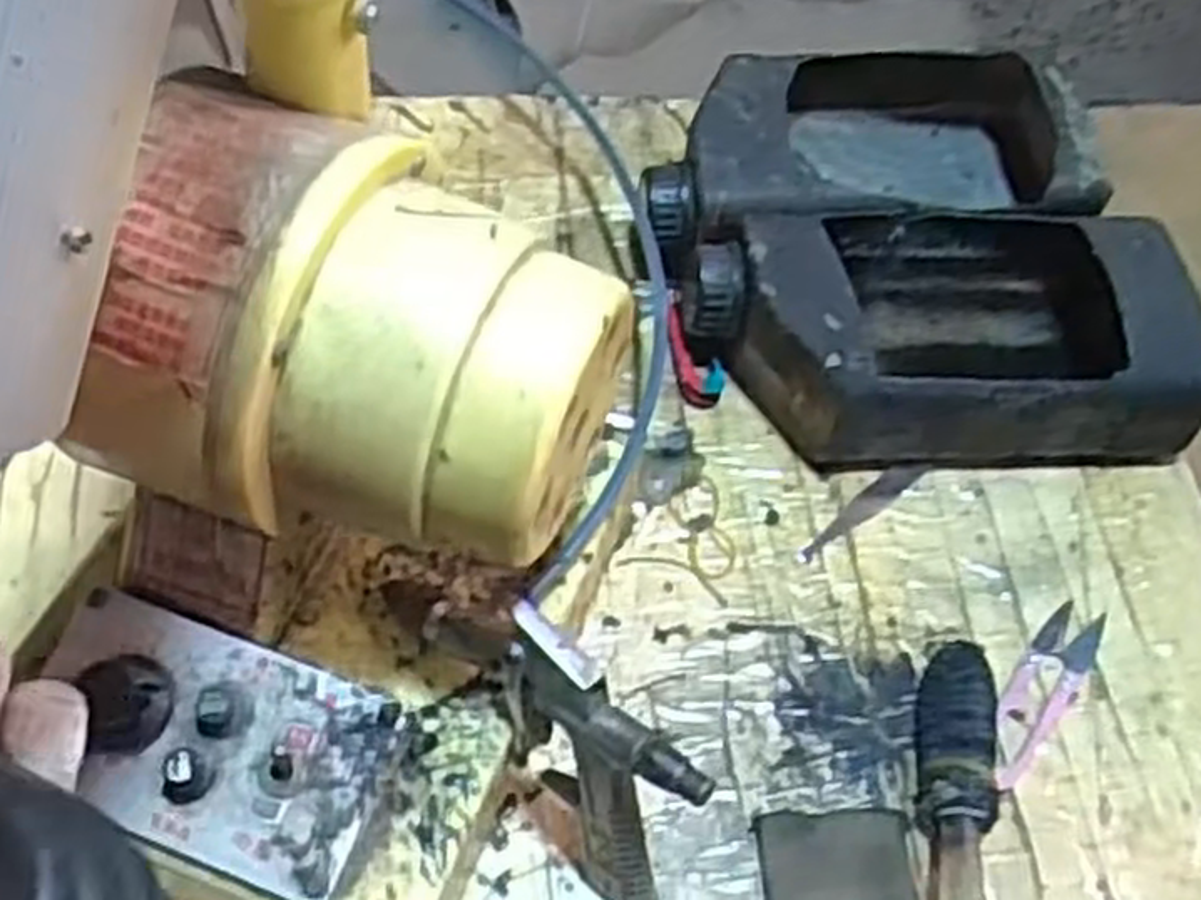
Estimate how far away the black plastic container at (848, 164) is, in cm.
63.9
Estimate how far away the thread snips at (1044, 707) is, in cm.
51.1
